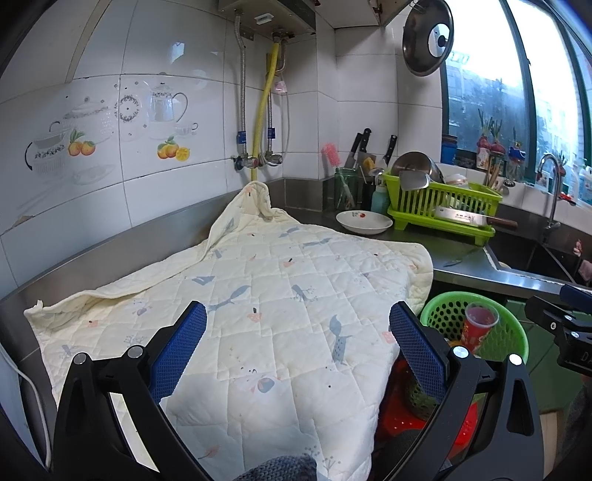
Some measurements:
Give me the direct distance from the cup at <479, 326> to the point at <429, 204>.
16.2 inches.
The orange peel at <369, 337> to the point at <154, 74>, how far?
I don't see an orange peel.
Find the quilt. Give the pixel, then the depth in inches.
<259, 314>, 14.0 inches
